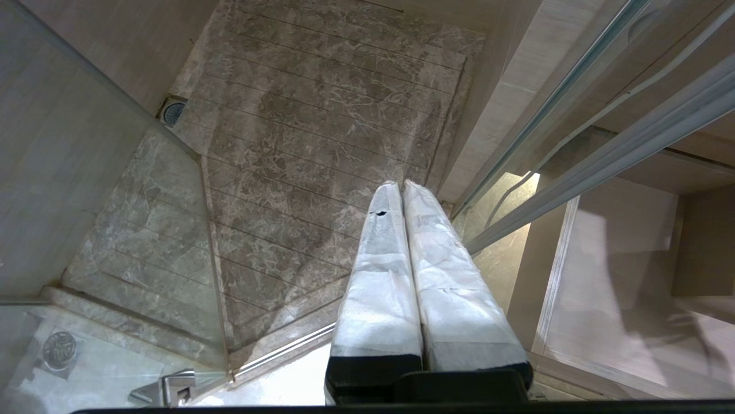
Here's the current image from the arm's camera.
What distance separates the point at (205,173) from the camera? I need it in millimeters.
around 973 mm
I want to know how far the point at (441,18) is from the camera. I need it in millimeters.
around 1097 mm
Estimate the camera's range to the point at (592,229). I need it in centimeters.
around 71.3 cm
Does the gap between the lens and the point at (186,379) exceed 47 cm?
yes
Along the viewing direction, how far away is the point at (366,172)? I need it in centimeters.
around 98.2 cm
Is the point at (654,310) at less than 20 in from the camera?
no
